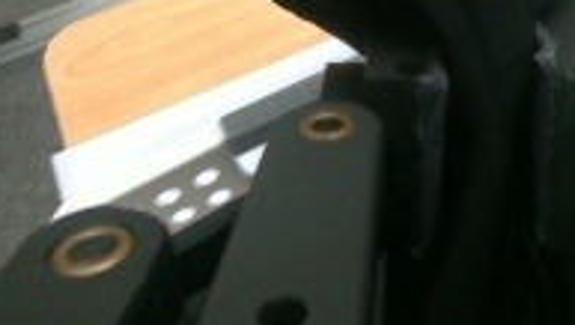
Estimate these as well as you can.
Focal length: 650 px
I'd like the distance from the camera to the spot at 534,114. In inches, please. 3.5 in.
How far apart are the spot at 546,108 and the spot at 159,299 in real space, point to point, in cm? 5.5 cm.
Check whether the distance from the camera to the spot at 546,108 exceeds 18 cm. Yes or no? No.
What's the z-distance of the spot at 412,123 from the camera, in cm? 8.6 cm.
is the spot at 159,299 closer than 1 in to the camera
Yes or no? No.
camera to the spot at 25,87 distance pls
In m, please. 1.177 m.
